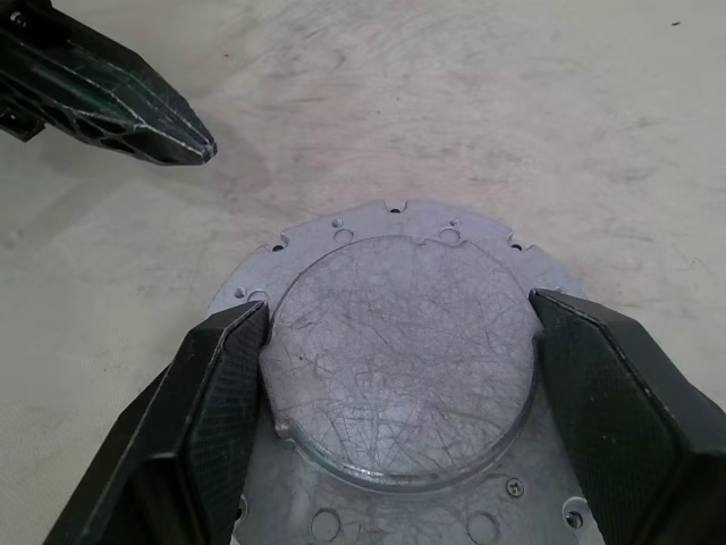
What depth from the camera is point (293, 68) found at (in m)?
0.196

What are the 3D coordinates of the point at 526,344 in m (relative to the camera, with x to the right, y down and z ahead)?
(0.035, 0.015, 0.093)

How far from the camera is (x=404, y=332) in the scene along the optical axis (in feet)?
0.313

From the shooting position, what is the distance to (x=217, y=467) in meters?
0.067

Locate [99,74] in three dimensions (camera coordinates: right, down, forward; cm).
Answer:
(-7.1, -5.4, 11.9)

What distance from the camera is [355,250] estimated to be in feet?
0.348

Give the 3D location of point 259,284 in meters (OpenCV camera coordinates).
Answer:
(-0.024, 0.003, 0.106)

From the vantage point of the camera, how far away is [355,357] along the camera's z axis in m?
0.093

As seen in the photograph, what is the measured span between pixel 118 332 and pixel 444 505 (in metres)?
0.100

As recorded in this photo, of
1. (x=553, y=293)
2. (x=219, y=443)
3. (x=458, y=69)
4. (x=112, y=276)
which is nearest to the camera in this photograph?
(x=219, y=443)

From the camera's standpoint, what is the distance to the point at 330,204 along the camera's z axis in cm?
15.0

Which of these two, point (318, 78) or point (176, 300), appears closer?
point (176, 300)

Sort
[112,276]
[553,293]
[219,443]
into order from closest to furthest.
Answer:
[219,443], [553,293], [112,276]

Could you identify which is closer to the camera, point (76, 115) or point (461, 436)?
point (461, 436)

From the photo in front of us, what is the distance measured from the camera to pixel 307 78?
0.627 ft

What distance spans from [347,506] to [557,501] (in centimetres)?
3.7

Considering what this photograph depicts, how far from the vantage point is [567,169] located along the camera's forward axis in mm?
151

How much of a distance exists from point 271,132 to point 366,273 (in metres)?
0.094

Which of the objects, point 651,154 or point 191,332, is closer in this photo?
point 191,332

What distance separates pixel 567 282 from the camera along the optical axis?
106mm

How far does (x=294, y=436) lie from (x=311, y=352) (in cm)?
1.7

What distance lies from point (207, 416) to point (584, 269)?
0.110m

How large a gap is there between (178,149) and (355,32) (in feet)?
0.412
